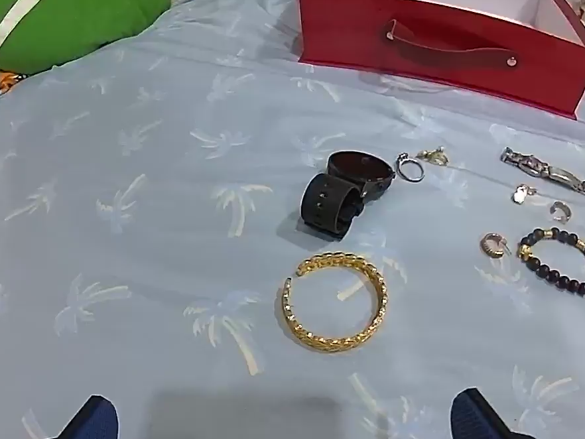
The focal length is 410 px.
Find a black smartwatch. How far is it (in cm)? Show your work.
Position in the image: (333, 202)
Edges: (320, 231), (343, 179)
Size in the image = √((343 - 320)² + (231 - 179)²) = 57 px
Real size ≈ 3.3 cm
Depth = focal length · real size / size in the image = 410 · 3.3 / 57 = 23.7 cm
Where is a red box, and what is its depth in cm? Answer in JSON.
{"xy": [455, 20], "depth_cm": 31.5}
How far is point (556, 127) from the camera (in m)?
0.334
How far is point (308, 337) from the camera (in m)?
0.206
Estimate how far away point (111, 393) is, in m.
0.194
